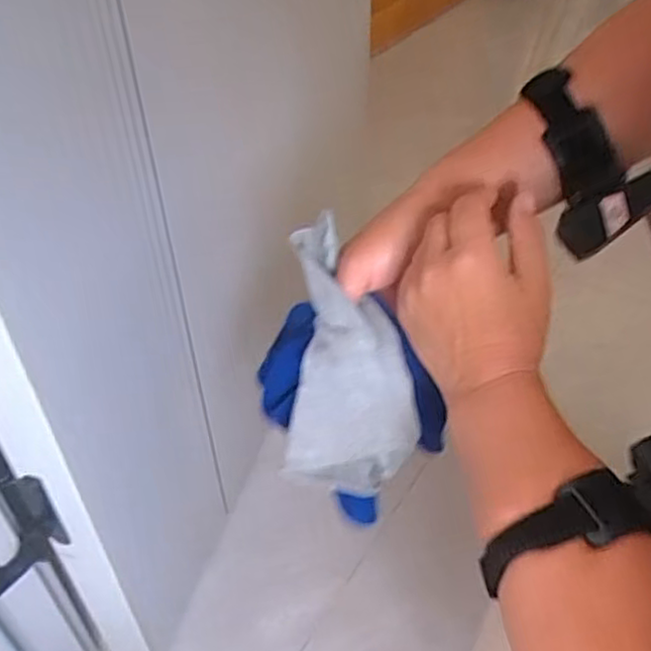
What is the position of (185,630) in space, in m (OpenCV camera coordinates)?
(-0.131, 0.288, 0.644)

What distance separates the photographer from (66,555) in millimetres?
507

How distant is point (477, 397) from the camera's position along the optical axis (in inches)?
14.94

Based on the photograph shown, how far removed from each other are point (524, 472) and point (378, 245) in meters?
0.190

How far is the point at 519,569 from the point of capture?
0.307m

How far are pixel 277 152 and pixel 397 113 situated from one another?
0.355 meters

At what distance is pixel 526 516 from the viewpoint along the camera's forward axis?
31.7 cm

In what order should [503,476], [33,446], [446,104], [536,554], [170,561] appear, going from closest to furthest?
[536,554], [503,476], [33,446], [170,561], [446,104]

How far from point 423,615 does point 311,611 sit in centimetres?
10.8

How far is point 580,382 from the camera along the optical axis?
0.926 m

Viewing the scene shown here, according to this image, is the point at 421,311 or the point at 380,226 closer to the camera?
the point at 421,311

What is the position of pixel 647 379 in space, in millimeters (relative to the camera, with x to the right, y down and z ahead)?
(431, 73, 917)

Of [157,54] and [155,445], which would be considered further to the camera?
[157,54]

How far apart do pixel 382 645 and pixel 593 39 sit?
525 mm

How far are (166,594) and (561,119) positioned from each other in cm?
54.2

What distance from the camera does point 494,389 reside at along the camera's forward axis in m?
0.372

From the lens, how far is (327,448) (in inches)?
18.15

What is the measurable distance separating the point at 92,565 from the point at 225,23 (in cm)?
101.7

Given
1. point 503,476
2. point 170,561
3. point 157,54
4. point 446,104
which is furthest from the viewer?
point 446,104

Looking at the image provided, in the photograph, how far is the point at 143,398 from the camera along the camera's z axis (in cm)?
71.7

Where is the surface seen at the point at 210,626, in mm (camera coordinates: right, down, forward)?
(-109, 286, 649)

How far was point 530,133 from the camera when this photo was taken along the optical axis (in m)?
0.445

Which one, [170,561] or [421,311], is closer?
[421,311]
